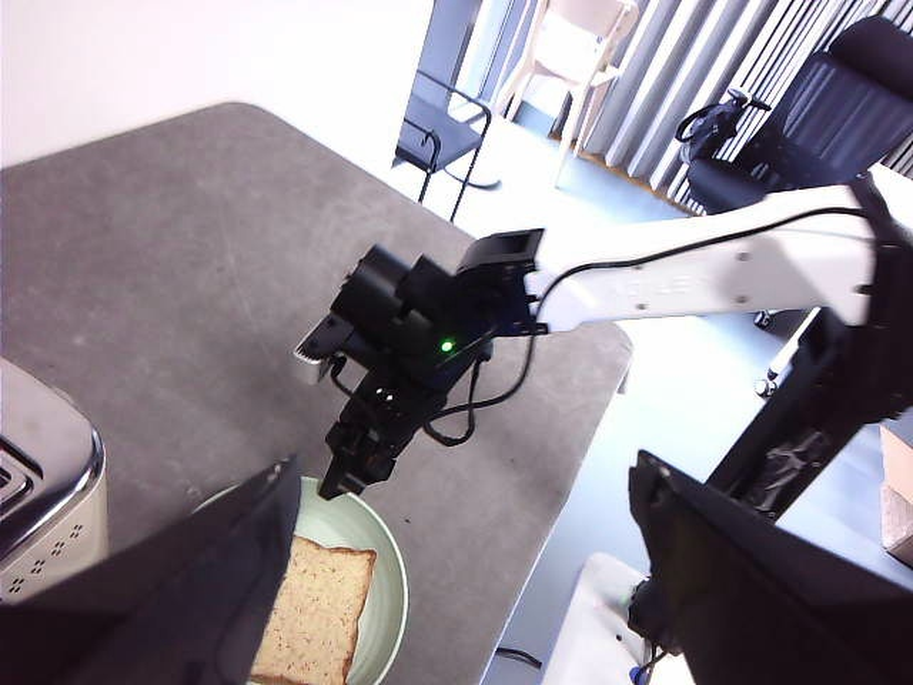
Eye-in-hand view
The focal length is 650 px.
[request] Rotating the image by a half turn, which half holds the toaster @ (52, 453), right or left?
[reply] Right
[request] If I drag the toaster @ (52, 453) straight toward the bread @ (311, 628), which way does it move in the image, right or left?
[reply] Right
[request] In a left-right flipped copy of this image, is the bread @ (311, 628) to the left or right of the gripper?
[reply] Right
